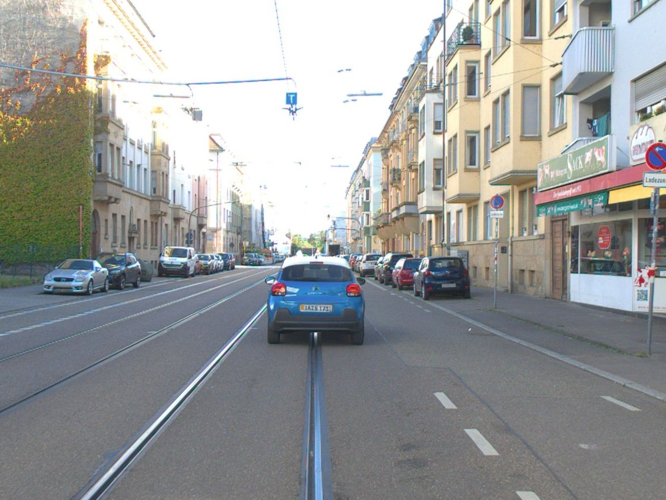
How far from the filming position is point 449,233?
161ft

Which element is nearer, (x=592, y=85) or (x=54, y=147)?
(x=592, y=85)

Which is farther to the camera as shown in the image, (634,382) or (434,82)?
(434,82)

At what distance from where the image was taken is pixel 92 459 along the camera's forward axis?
256 inches

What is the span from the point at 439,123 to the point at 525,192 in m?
20.2

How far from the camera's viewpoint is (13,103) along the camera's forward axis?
149 ft

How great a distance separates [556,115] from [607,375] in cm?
1747

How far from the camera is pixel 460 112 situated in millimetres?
39099

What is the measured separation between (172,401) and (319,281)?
496cm

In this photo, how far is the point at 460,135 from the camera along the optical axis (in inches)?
1540

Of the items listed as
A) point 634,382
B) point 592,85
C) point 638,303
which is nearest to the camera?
point 634,382

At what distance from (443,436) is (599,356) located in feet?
22.6

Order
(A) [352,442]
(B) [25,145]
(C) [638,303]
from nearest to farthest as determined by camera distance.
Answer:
(A) [352,442]
(C) [638,303]
(B) [25,145]

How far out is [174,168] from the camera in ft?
237

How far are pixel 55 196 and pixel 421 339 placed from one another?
3353 centimetres

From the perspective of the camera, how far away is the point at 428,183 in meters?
50.3

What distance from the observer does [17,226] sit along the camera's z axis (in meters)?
45.0

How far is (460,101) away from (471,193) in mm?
4141

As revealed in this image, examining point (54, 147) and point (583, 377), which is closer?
point (583, 377)

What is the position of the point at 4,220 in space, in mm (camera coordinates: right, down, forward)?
(-17629, -1512, 44935)

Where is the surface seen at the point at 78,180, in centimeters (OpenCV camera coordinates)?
(-1373, -359, 4513)

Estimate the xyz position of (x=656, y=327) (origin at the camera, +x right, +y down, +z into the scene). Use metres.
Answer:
(6.94, 1.59, 17.88)

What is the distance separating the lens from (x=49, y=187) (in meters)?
45.0
